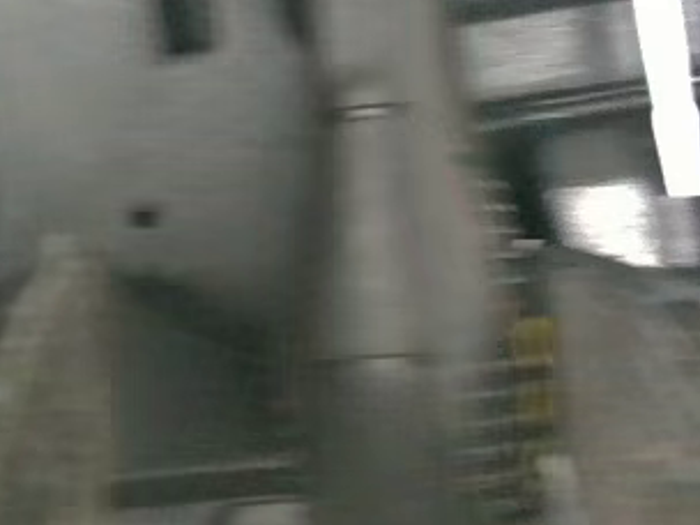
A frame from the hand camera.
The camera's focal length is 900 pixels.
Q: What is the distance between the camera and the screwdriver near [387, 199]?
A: about 8.7 cm
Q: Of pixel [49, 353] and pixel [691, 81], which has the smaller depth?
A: pixel [49, 353]
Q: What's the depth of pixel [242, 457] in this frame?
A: about 10.9 cm
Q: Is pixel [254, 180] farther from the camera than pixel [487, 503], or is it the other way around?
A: pixel [254, 180]
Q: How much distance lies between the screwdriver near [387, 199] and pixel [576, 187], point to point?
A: about 2.6 cm
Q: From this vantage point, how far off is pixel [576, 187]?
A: about 10.1 cm
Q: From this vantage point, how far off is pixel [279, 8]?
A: about 10.2 cm
